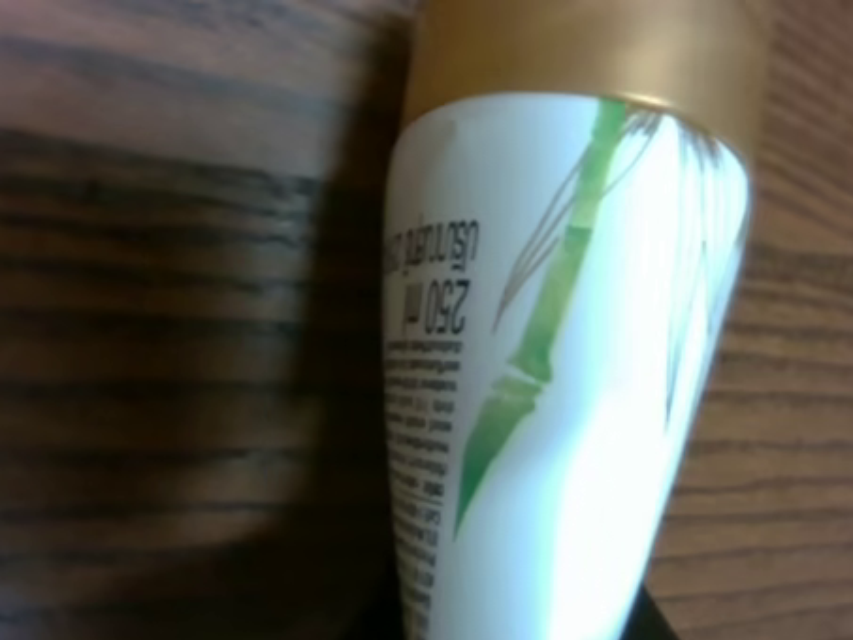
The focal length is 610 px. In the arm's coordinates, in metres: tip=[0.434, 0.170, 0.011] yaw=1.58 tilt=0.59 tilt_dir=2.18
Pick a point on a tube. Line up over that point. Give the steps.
Tube: at (569, 181)
Going straight down, the gripper lands at: (454, 522)
Gap right in the image ≈ -0.008 m (measured in the arm's xy plane; from this camera angle, the point appears right of the landing spot)
Gap up in the image ≈ 0.053 m
Image right, in the arm's axes = (cos(yaw), sin(yaw)) = (cos(1.58), sin(1.58)) = (-0.009, 1.000)
Image up, in the arm's axes = (-sin(yaw), cos(yaw)) = (-1.000, -0.009)
Move = gap right × image right + gap up × image up = -0.008 × (-0.009, 1.000) + 0.053 × (-1.000, -0.009) = (-0.053, -0.008) m
Target = tip + move = (0.434, 0.170) + (-0.053, -0.008) = (0.381, 0.162) m
Length of the move = √((-0.053)² + (-0.008)²) = 0.054 m
Lined up before moving (within 0.02 m)? 0.054 ≥ 0.02, so no
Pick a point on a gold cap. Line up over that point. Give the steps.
Gold cap: at (669, 55)
Going straight down, the gripper lands at: (454, 522)
Gap right in the image ≈ 0.003 m
Gap up in the image ≈ 0.066 m
Image right, in the arm's axes = (cos(yaw), sin(yaw)) = (cos(1.58), sin(1.58)) = (-0.009, 1.000)
Image up, in the arm's axes = (-sin(yaw), cos(yaw)) = (-1.000, -0.009)
Move = gap right × image right + gap up × image up = 0.003 × (-0.009, 1.000) + 0.066 × (-1.000, -0.009) = (-0.066, 0.002) m
Target = tip + move = (0.434, 0.170) + (-0.066, 0.002) = (0.368, 0.172) m
Length of the move = √((-0.066)² + 0.002²) = 0.066 m
Lined up before moving (within 0.02 m)? 0.066 ≥ 0.02, so no
